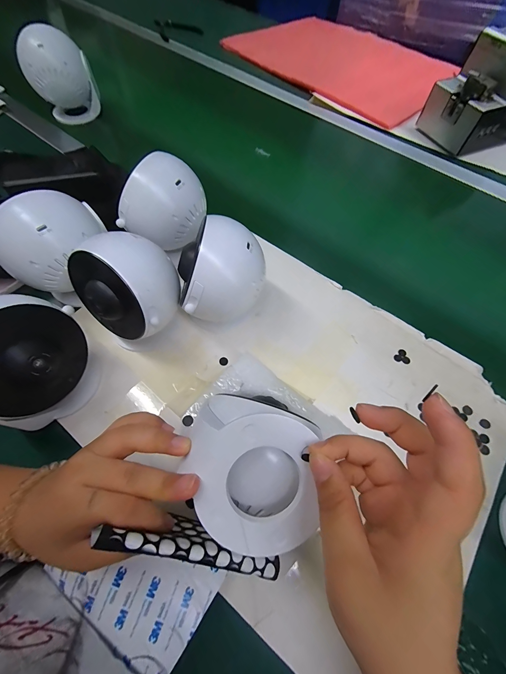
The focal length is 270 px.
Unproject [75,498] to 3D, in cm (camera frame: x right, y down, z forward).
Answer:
(-10.3, 9.4, 15.9)

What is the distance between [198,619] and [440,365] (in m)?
0.35

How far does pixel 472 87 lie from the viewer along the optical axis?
495mm

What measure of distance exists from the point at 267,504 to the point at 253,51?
109.2 cm

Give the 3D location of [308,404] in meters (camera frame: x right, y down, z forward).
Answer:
(0.055, 0.067, 0.272)

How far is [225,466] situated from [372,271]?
4.123ft

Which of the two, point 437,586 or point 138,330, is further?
point 138,330

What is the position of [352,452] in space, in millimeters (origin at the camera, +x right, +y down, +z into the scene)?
(58, 67, 159)

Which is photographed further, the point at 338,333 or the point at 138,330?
the point at 338,333

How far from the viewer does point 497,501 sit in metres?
0.27

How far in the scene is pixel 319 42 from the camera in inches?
30.93

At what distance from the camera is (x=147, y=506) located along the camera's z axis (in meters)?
0.17

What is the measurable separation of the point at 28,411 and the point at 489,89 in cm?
83.0

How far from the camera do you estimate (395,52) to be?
2.560 ft

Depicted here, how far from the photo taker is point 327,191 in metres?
1.19

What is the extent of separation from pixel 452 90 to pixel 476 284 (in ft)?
2.40

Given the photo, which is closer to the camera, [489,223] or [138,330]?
[138,330]

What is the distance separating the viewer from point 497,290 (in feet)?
3.20

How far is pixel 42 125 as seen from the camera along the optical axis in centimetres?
57.2

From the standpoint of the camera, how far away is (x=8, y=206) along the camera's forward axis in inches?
10.33

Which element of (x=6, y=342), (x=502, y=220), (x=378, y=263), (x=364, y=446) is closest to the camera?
(x=364, y=446)

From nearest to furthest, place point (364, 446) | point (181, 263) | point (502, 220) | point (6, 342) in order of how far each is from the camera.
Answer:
point (364, 446), point (6, 342), point (181, 263), point (502, 220)

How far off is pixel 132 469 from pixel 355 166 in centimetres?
128.4
